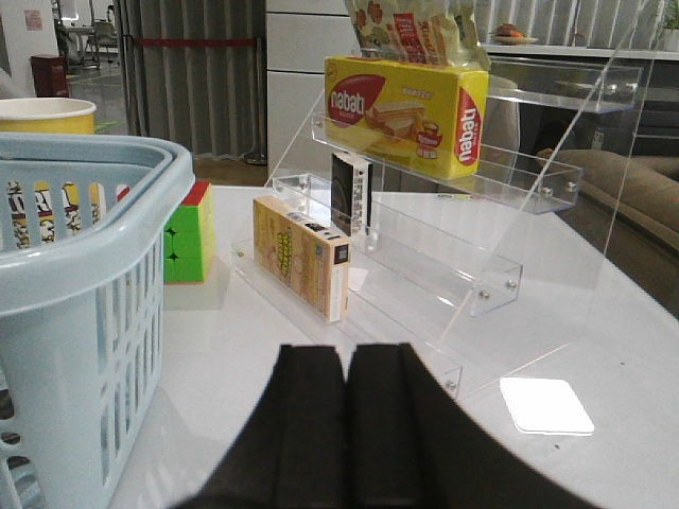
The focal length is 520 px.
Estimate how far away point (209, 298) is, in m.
0.545
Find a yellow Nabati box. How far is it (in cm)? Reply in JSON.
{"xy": [414, 116], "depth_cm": 47.6}
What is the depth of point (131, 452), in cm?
35.0
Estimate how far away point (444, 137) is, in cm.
45.6
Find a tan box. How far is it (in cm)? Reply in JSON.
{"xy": [305, 253], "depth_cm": 50.6}
